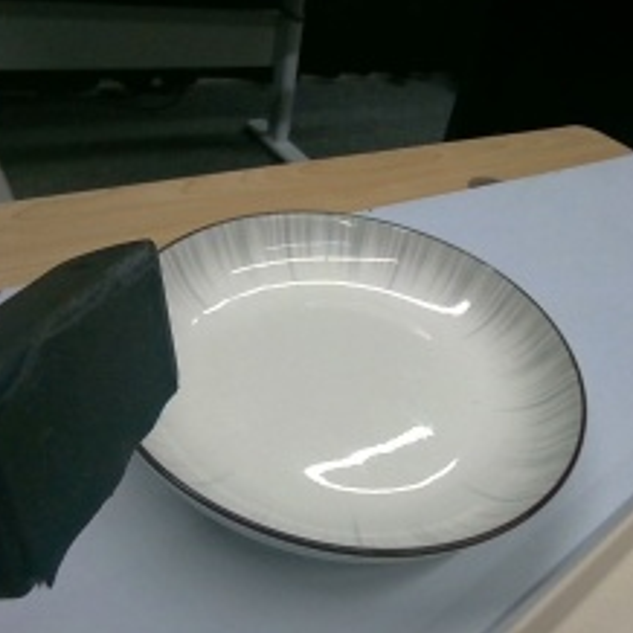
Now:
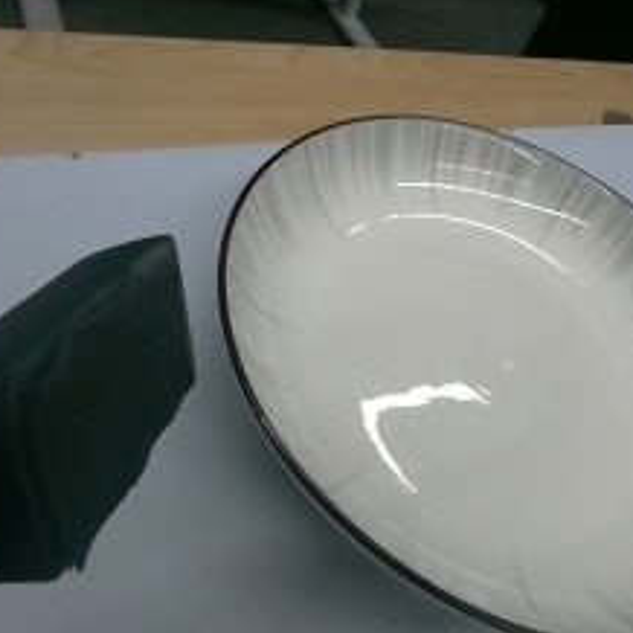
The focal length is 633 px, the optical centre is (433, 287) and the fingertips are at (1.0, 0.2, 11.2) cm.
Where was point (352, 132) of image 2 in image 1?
[211, 234]
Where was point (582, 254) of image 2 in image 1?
[424, 292]
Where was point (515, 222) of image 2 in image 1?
[366, 276]
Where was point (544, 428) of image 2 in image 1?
[390, 428]
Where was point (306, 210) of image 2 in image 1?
[178, 297]
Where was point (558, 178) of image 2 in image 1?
[393, 238]
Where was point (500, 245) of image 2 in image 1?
[353, 296]
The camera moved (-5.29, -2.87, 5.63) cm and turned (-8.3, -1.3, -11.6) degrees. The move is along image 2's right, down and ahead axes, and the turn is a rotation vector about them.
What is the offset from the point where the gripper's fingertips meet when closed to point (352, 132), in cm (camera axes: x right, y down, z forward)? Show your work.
Same point in image 1: (211, 234)
Lens distortion: small
Corrected for the turn = (211, 234) rotated by (8.3, 1.3, 11.6) degrees = (246, 98)
Shift in x = 246 - 352 = -106 px
Pixels from centre = 246 - 433 = -187 px
Depth = (focal length * move right - pixels from centre * move ahead) / shift = (633 * (-5.29) - (-187) * 5.63) / (-106) = (-3348.57 - (-1052.81)) / (-106) = -2295.76 / (-106) = 21.7 cm
Right of the camera = (x - centre x) * depth / focal length = (352 - 433) * 21.7 / 633 = -2.8 cm
Down from the camera = (y - centre y) * depth / focal length = (132 - 287) * 21.7 / 633 = -5.3 cm
From the fingertips = (right, down, depth) - fingertips = (-2.8, -5.3, 21.7) - (1.0, 0.2, 11.2) = (-3.8, -5.5, 10.5) cm
If I closed now, would that point be between the fingertips? no
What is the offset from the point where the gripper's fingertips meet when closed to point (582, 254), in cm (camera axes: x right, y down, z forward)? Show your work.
Same point in image 1: (424, 292)
Lens distortion: small
Corrected for the turn = (424, 292) rotated by (8.3, 1.3, 11.6) degrees = (447, 200)
Shift in x = 447 - 582 = -135 px
Pixels from centre = 447 - 433 = 14 px
Depth = (focal length * move right - pixels from centre * move ahead) / shift = (633 * (-5.29) - 14 * 5.63) / (-135) = (-3348.57 - 78.82) / (-135) = -3427.39 / (-135) = 25.4 cm
Right of the camera = (x - centre x) * depth / focal length = (582 - 433) * 25.4 / 633 = 6.0 cm
Down from the camera = (y - centre y) * depth / focal length = (254 - 287) * 25.4 / 633 = -1.3 cm
From the fingertips = (right, down, depth) - fingertips = (6.0, -1.3, 25.4) - (1.0, 0.2, 11.2) = (5.0, -1.5, 14.2) cm
If I closed now, would that point be between the fingertips? no
